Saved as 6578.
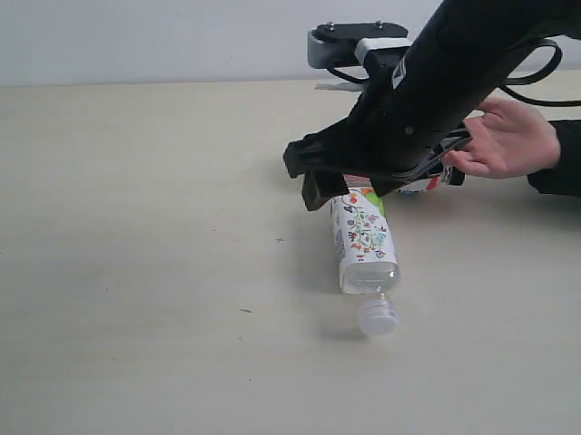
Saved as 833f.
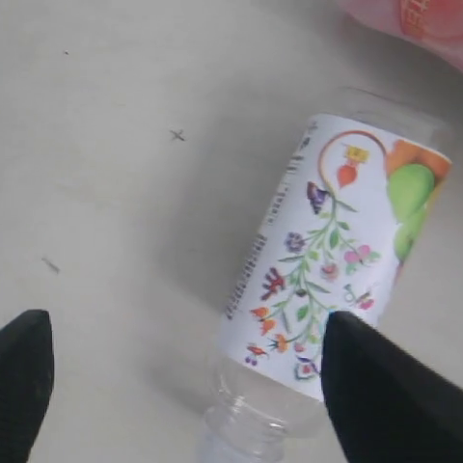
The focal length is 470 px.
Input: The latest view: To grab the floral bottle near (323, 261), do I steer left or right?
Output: For the floral bottle near (323, 261), it's right.
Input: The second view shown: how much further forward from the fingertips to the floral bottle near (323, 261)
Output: It's 6.7 centimeters.
